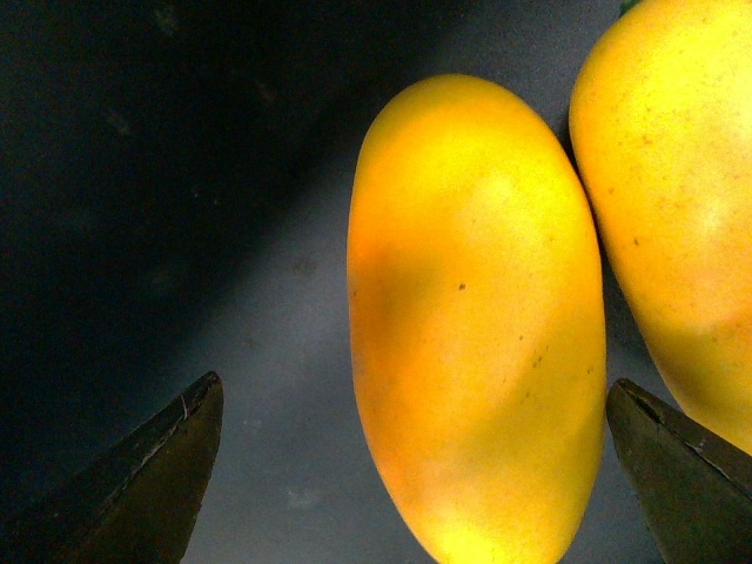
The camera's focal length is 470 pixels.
Question: I'm the arm. In my wrist camera, how far is the mango seen at (477, 317) above or below where I'm pointing, in m? Just the number. Positive means down.
Answer: -0.023

Question: What's the range from the camera to the mango seen at (477, 317), in m? Just the number.
Answer: 0.084

Question: So is the mango seen at (477, 317) left of the fingers, or right of them?
Answer: right

